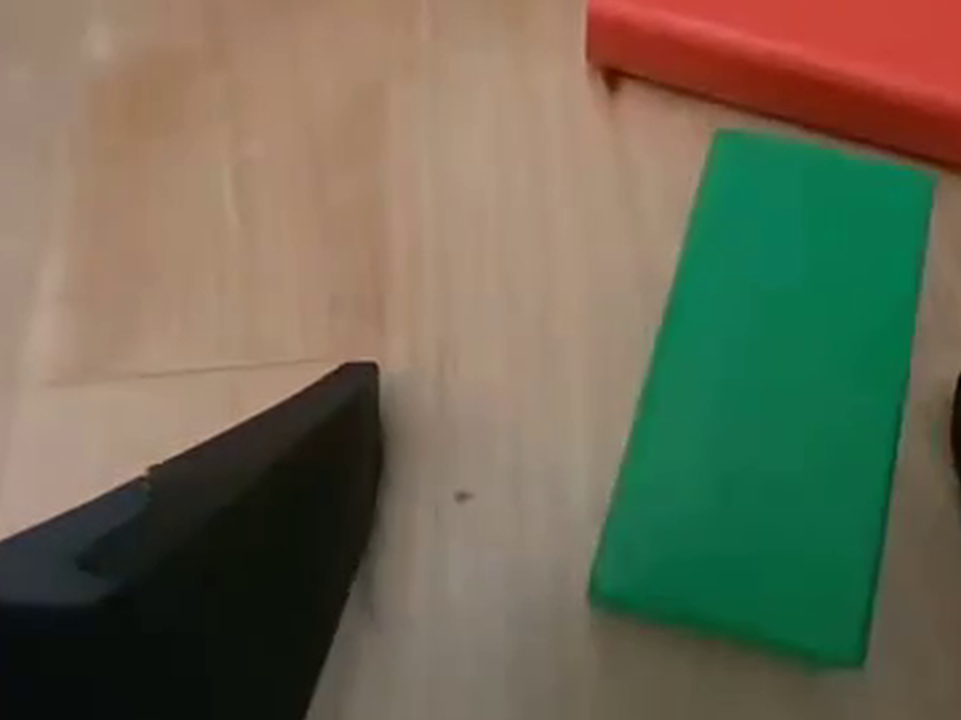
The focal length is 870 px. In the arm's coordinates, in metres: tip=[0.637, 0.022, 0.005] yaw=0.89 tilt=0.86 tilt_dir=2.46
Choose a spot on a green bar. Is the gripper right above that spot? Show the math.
Green bar: pixel (775, 393)
Spot straight below the gripper: (676, 420)
Offset right in the picture: about 0.009 m
Offset up in the picture: about -0.003 m
Picture right, in the arm's axes = (cos(yaw), sin(yaw)) = (cos(0.89), sin(0.89)) = (0.629, 0.777)
Picture up, in the arm's axes = (-sin(yaw), cos(yaw)) = (-0.777, 0.629)
Move = offset right * picture right + offset up * picture up = 0.009 * (0.629, 0.777) + (-0.003) * (-0.777, 0.629) = (0.008, 0.005) m
New position = tip + move = (0.637, 0.022) + (0.008, 0.005) = (0.645, 0.027) m
Length of the move = sqrt(0.008^2 + 0.005^2) = 0.009 m
Lined up (within 0.02 m)? 0.009 < 0.02, so yes
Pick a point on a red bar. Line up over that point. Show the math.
Red bar: pixel (871, 46)
Spot straight below the gripper: (676, 420)
Offset right in the picture: about 0.025 m
Offset up in the picture: about 0.044 m
Picture right, in the arm's axes = (cos(yaw), sin(yaw)) = (cos(0.89), sin(0.89)) = (0.629, 0.777)
Picture up, in the arm's axes = (-sin(yaw), cos(yaw)) = (-0.777, 0.629)
Move = offset right * picture right + offset up * picture up = 0.025 * (0.629, 0.777) + 0.044 * (-0.777, 0.629) = (-0.018, 0.047) m
New position = tip + move = (0.637, 0.022) + (-0.018, 0.047) = (0.619, 0.069) m
Length of the move = sqrt((-0.018)^2 + 0.047^2) = 0.050 m
Already lined up (within 0.02 m)? 0.050 >= 0.02, so no
